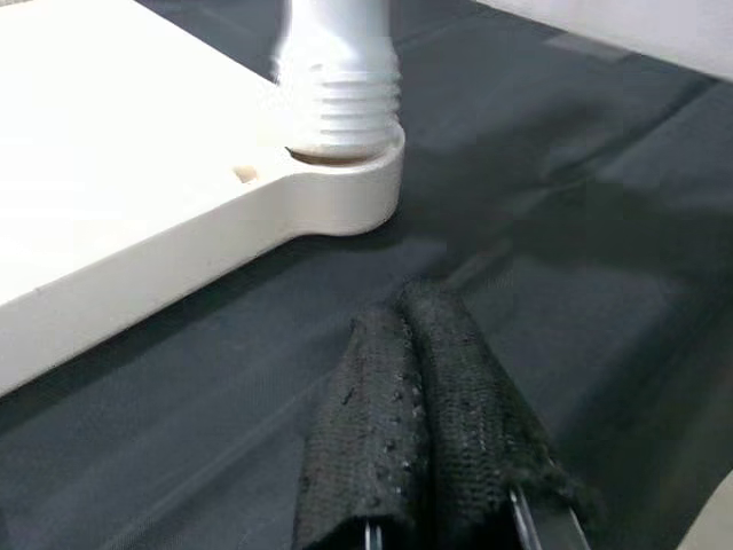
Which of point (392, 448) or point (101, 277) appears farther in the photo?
point (101, 277)

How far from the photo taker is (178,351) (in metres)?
0.168

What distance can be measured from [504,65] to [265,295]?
268 millimetres

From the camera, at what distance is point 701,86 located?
326 millimetres

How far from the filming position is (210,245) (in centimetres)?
17.2

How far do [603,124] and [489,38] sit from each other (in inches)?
5.59

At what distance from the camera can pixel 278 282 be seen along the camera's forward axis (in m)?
0.192

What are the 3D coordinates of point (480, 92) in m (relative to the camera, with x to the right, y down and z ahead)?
(0.074, -0.126, 0.314)

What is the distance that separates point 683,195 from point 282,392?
0.746 ft

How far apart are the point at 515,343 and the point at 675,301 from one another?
0.244ft

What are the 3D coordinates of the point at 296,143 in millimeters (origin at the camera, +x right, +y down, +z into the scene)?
(-28, -51, 177)

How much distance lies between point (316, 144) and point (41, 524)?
145 mm

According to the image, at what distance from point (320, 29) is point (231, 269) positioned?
96mm

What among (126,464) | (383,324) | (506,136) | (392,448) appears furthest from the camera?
(506,136)

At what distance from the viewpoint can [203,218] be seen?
160 millimetres

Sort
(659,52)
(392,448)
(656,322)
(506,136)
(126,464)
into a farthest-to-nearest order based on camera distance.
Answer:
(659,52), (506,136), (656,322), (126,464), (392,448)

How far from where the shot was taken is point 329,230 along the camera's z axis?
20.3cm

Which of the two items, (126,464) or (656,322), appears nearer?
(126,464)

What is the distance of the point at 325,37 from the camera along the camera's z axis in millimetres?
157

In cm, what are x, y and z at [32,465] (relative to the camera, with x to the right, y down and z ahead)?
(-10.2, 5.6, 14.0)

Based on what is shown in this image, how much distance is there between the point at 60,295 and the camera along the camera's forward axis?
0.143 meters

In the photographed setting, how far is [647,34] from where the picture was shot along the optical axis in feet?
1.184
